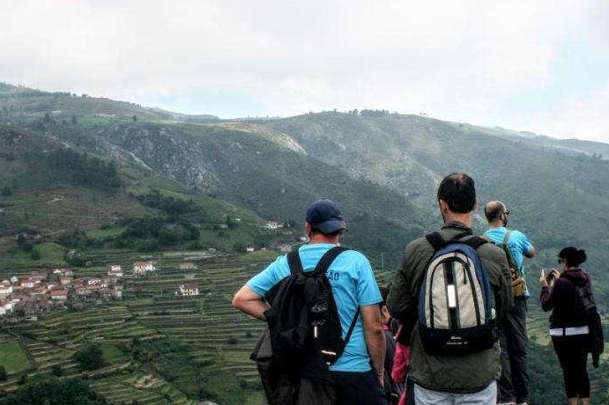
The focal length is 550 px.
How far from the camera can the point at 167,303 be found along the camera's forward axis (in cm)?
6941

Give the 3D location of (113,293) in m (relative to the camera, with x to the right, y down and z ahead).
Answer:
(-25.04, 12.16, 71.20)

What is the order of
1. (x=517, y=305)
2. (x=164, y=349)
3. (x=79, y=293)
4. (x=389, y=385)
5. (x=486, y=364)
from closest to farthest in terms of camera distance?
(x=486, y=364), (x=389, y=385), (x=517, y=305), (x=164, y=349), (x=79, y=293)

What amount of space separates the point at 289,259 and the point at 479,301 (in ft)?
4.30

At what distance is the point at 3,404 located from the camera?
39.1m

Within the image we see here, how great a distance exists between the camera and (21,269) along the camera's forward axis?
260ft

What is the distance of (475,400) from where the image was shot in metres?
3.38

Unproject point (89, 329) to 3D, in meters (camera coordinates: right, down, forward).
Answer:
(-23.62, 14.17, 59.55)

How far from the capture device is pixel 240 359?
57.6m

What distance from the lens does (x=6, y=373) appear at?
48.1 m

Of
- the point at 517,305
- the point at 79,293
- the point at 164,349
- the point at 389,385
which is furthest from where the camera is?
the point at 79,293

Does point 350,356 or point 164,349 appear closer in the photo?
point 350,356

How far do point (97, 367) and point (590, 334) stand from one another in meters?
51.7

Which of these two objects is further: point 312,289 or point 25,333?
point 25,333

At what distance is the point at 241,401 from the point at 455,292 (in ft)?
165

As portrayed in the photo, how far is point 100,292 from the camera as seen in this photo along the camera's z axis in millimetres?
70443

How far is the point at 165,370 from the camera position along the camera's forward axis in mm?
52568

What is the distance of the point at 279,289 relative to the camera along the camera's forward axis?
3765mm

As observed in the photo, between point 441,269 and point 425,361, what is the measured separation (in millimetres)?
589

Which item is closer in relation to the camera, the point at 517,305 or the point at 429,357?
the point at 429,357

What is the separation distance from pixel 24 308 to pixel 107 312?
31.0 feet

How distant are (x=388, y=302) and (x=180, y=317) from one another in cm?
6524

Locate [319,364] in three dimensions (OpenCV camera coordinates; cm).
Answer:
(10, 109, 362)
